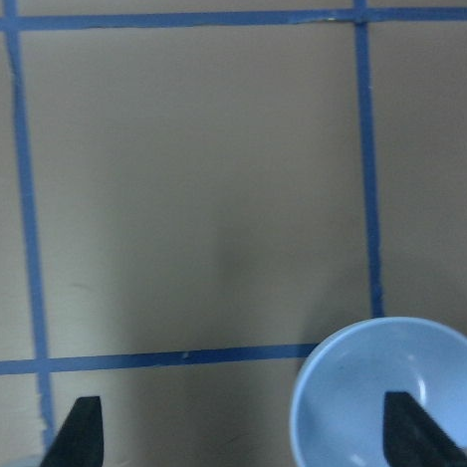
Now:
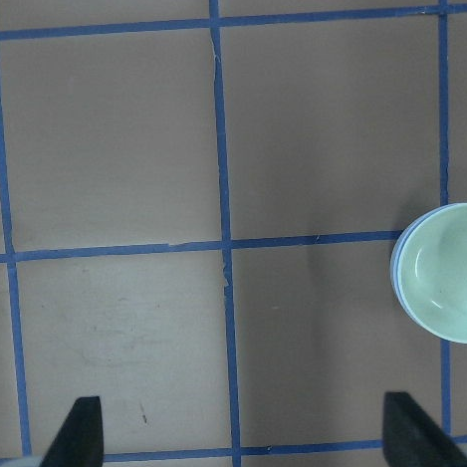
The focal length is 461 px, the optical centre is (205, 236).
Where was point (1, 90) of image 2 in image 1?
out of view
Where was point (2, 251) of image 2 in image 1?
out of view
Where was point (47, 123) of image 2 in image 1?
out of view
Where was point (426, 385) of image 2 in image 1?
out of view
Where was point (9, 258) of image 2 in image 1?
out of view
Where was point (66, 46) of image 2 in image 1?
out of view
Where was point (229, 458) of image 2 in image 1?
out of view
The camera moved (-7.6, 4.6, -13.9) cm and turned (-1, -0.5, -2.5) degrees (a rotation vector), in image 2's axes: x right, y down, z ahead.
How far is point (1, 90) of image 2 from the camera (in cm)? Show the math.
Same point in image 1: out of view, so can't triangulate
Depth by eye ≈ 49.4 cm
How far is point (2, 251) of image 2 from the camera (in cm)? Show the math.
Same point in image 1: out of view, so can't triangulate
Depth by eye ≈ 50.8 cm
